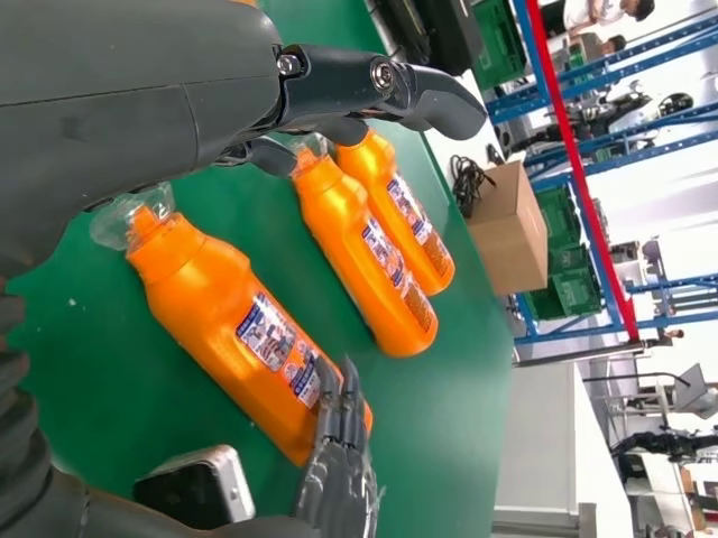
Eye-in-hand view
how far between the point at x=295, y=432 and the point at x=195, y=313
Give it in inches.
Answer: 5.0
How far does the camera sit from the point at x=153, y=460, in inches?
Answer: 13.7
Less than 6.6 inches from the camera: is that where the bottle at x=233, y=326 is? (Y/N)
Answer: N
